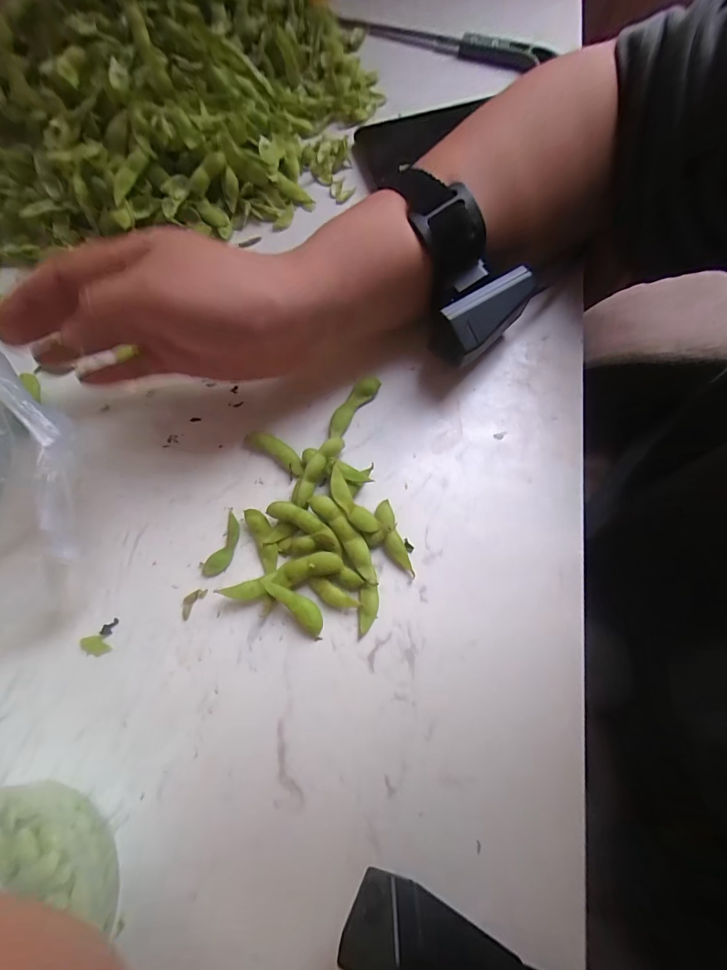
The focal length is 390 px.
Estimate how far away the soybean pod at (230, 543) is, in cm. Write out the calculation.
Opposite edges: (235, 515), (203, 576)
Physical size ≈ 4.2 cm
Size in pixels = sqrt((235 - 203)^2 + (576 - 515)^2) = 69 px
Depth = focal length * physical size / size in pixels = 390 * 4.2 / 69 = 23.7 cm
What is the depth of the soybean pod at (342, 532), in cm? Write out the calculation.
Opposite edges: (315, 494), (376, 583)
Physical size ≈ 6.4 cm
Size in pixels = sqrt((376 - 315)^2 + (583 - 494)^2) = 108 px
Depth = focal length * physical size / size in pixels = 390 * 6.4 / 108 = 23.1 cm
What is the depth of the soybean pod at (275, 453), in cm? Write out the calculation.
Opposite edges: (249, 435), (302, 473)
Physical size ≈ 4.2 cm
Size in pixels = sqrt((302 - 249)^2 + (473 - 435)^2) = 65 px
Depth = focal length * physical size / size in pixels = 390 * 4.2 / 65 = 25.2 cm
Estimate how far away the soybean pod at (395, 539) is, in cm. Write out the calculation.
Opposite edges: (381, 501), (412, 577)
Physical size ≈ 4.9 cm
Size in pixels = sqrt((412 - 381)^2 + (577 - 501)^2) = 82 px
Depth = focal length * physical size / size in pixels = 390 * 4.9 / 82 = 23.3 cm
